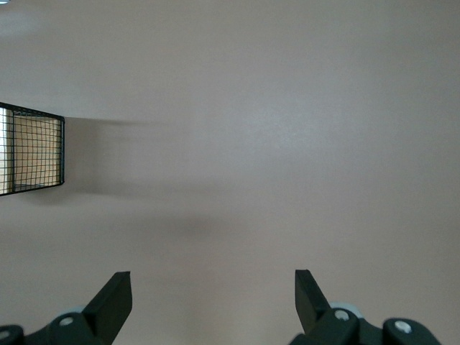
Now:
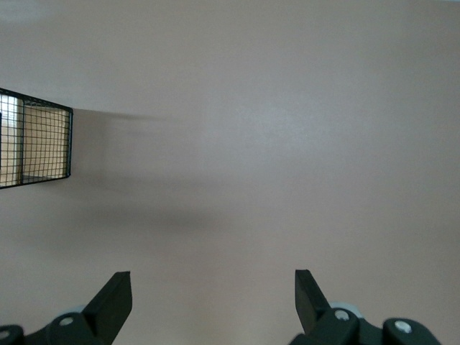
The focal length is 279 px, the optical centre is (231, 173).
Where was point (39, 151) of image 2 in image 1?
[31, 159]
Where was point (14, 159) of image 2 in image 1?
[4, 168]
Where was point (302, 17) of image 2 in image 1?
[285, 18]
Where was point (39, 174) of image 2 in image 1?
[32, 182]
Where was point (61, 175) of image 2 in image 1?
[54, 183]
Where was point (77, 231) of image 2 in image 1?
[73, 238]
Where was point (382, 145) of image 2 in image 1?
[371, 141]
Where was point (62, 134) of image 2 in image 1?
[54, 142]
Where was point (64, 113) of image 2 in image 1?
[55, 121]
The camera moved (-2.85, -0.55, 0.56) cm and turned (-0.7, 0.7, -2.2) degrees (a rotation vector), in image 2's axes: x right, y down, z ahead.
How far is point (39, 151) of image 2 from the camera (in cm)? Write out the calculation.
In image 1: (31, 159)
Lens distortion: small
Without the rotation = (31, 159) rotated by (0.7, -0.7, 2.2) degrees = (26, 148)
Disparity in x = 26 - 39 = -13 px
Pixels from centre = 26 - 231 = -205 px
Depth = (focal length · move right - pixels from centre · move ahead) / disparity = (279 · (-2.85) - (-205) · 0.56) / (-13) = (-795.15 - (-114.8)) / (-13) = -680.35 / (-13) = 52.3 cm
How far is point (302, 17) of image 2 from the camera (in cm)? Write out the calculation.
In image 1: (285, 18)
Lens distortion: small
Without the rotation = (285, 18) rotated by (0.7, -0.7, 2.2) degrees = (288, 16)
Disparity in x = 288 - 302 = -14 px
Pixels from centre = 288 - 231 = 57 px
Depth = (focal length · move right - pixels from centre · move ahead) / disparity = (279 · (-2.85) - 57 · 0.56) / (-14) = (-795.15 - 31.92) / (-14) = -827.07 / (-14) = 59.1 cm
